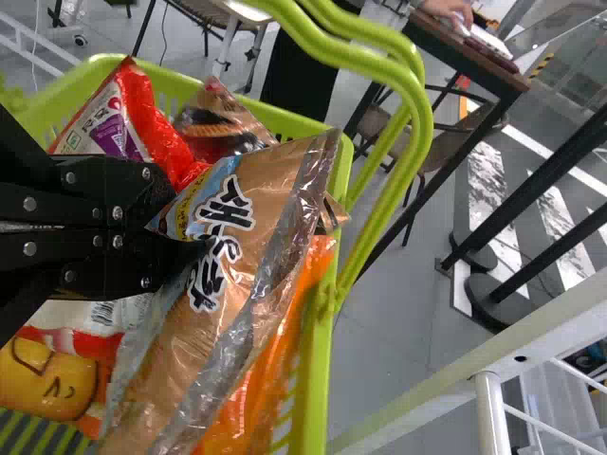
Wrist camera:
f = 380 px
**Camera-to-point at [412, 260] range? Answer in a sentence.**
That's 188 cm.

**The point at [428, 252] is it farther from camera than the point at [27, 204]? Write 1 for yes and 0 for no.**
1

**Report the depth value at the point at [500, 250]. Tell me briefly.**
Around 231 cm.

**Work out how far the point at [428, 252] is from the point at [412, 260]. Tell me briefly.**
approx 15 cm

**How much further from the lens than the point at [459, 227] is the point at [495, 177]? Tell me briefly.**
Roughly 82 cm farther from the camera.

